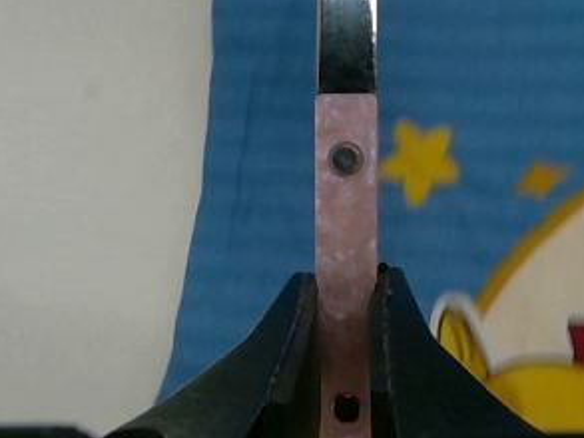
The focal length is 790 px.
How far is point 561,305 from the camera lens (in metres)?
0.239

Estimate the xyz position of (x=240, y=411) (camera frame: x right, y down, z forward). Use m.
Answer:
(-0.005, 0.020, 0.084)

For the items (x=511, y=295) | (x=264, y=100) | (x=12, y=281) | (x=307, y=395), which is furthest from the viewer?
(x=12, y=281)

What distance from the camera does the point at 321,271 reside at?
135 millimetres

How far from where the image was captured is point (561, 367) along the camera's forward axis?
0.237 meters

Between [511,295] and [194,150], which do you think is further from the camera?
[194,150]

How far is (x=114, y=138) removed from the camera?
1.021 feet

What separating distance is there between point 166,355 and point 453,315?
0.106 m

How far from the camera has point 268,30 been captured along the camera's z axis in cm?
27.4

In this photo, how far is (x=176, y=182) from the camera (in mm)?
299

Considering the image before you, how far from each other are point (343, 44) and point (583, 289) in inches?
5.41

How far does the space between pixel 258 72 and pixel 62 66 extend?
94mm

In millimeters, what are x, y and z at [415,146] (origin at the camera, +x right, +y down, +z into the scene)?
(42, -24, 261)

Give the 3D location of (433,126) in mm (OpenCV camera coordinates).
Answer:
(47, -31, 259)

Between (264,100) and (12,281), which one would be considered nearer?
(264,100)

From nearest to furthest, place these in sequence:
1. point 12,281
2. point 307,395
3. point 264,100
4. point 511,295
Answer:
point 307,395
point 511,295
point 264,100
point 12,281

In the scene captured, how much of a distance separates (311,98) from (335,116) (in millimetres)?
135

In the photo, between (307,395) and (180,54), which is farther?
(180,54)

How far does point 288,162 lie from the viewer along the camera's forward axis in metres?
0.273

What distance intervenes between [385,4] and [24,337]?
0.186m

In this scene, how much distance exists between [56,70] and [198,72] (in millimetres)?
64

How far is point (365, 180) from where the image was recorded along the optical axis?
0.135 m

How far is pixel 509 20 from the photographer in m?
0.253
